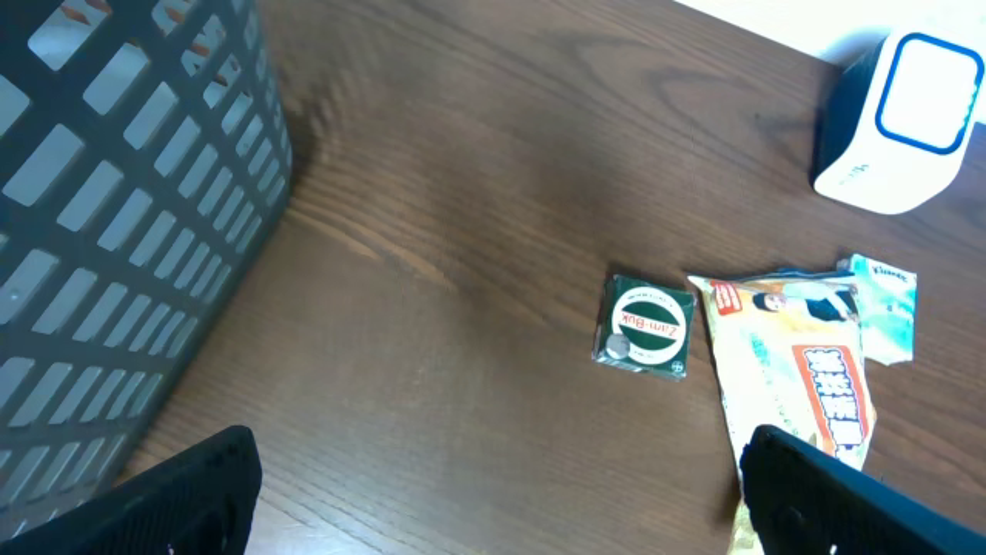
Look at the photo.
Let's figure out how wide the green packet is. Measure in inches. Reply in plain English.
roughly 2.5 inches
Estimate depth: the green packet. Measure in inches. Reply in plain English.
The depth is 14.1 inches.
